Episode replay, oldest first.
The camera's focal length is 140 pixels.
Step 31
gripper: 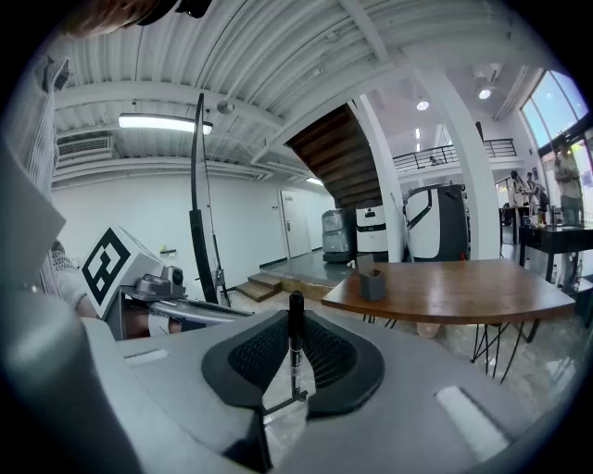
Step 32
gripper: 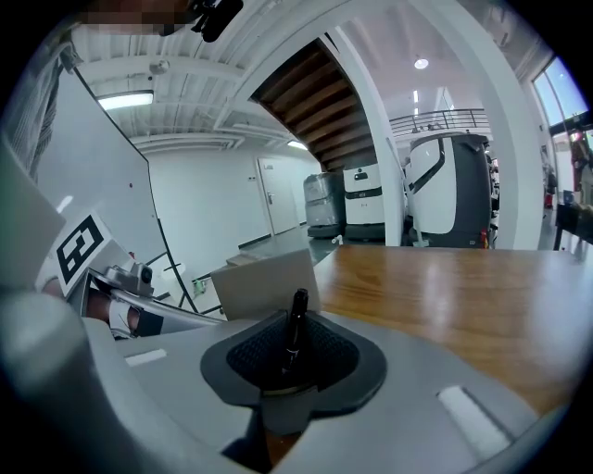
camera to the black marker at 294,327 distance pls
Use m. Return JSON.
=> {"answer_m": 0.10}
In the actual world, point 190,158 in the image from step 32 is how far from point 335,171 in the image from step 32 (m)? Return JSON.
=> {"answer_m": 2.73}
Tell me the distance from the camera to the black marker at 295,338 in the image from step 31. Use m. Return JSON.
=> {"answer_m": 0.10}
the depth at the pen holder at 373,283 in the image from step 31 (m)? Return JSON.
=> {"answer_m": 0.44}
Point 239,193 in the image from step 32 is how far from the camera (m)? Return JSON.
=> {"answer_m": 2.69}
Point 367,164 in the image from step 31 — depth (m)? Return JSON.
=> {"answer_m": 2.16}
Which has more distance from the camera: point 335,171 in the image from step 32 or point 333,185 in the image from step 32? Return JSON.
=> {"answer": "point 335,171 in the image from step 32"}
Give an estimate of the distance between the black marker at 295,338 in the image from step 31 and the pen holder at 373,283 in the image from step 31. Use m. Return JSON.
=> {"answer_m": 0.44}
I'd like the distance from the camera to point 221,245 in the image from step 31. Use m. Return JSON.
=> {"answer_m": 2.56}
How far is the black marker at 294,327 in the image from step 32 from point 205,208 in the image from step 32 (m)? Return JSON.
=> {"answer_m": 2.79}
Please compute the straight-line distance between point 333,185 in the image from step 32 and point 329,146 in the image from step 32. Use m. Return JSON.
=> {"answer_m": 0.79}
